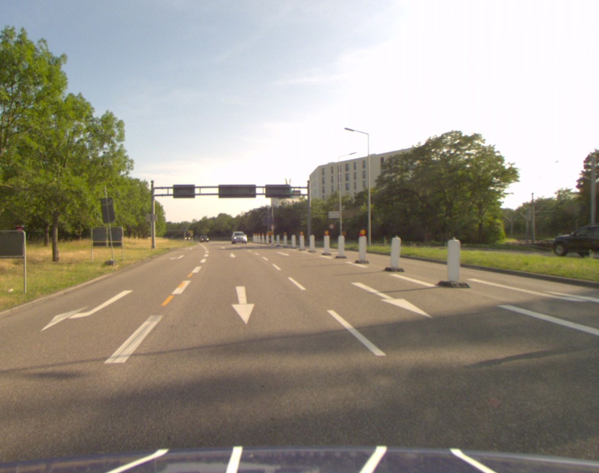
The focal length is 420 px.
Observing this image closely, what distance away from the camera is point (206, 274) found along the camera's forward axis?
16.6 metres

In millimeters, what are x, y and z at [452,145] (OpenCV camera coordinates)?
(16471, -10094, 50111)

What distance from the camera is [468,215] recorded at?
47271 millimetres

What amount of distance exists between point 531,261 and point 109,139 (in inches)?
866

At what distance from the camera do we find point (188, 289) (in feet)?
40.6

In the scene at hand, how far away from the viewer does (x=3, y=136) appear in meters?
15.9

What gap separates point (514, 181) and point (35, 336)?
55396mm

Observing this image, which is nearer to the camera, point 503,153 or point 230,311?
point 230,311

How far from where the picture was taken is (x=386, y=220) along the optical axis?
221 feet

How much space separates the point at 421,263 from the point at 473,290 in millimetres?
8375

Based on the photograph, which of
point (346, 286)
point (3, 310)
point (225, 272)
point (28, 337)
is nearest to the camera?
point (28, 337)

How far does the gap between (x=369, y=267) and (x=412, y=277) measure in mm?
3584

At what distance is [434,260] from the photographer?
781 inches

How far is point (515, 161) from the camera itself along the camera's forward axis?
47.3m

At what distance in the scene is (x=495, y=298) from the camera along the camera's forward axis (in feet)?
33.6

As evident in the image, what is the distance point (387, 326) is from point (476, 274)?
885 cm

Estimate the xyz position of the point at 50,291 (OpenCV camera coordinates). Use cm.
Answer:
(-726, 160, 1141)

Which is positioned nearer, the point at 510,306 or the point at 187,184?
the point at 510,306

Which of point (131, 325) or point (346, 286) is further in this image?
point (346, 286)

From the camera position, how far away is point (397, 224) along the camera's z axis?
63484 millimetres

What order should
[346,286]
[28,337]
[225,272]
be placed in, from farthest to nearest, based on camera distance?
[225,272] > [346,286] > [28,337]

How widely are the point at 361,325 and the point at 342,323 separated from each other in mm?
338

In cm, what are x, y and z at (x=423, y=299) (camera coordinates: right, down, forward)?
(272, 143, 1022)
